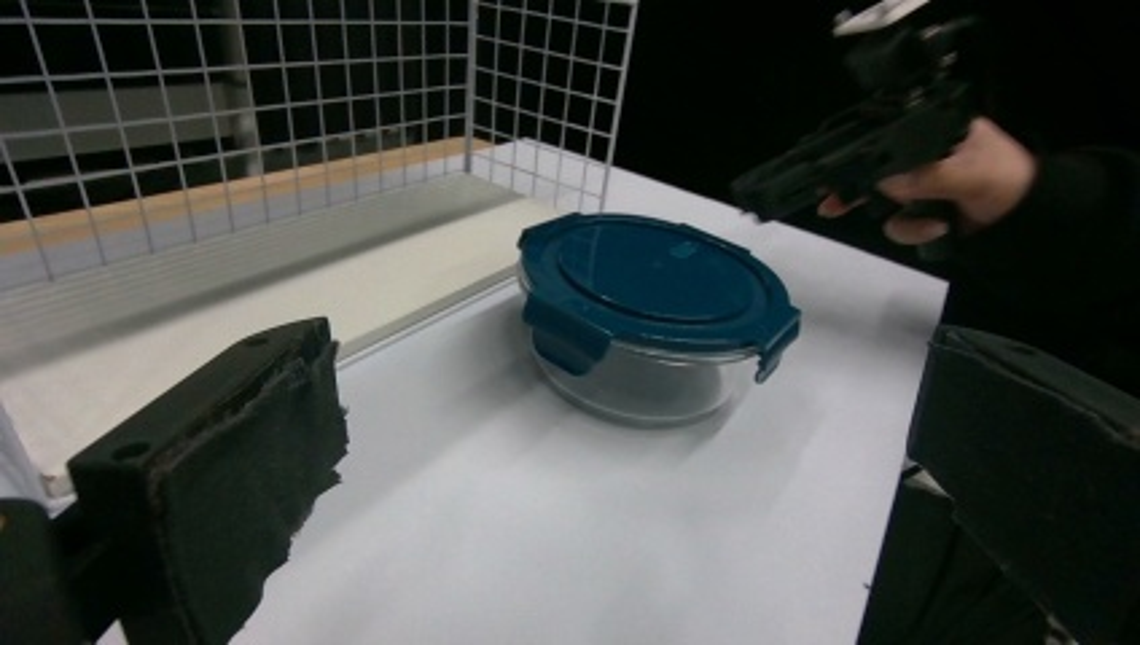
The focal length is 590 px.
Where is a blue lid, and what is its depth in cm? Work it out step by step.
Pixel: (638, 280)
Edge pixels: (528, 290), (789, 301)
Apparent size = sqrt((789 - 528)^2 + (301 - 290)^2) = 261 px
Physical size: about 13.8 cm
Depth = focal length * physical size / apparent size = 590 * 13.8 / 261 = 31.2 cm
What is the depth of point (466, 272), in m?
0.399
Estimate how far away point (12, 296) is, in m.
0.306
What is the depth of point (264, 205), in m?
0.445
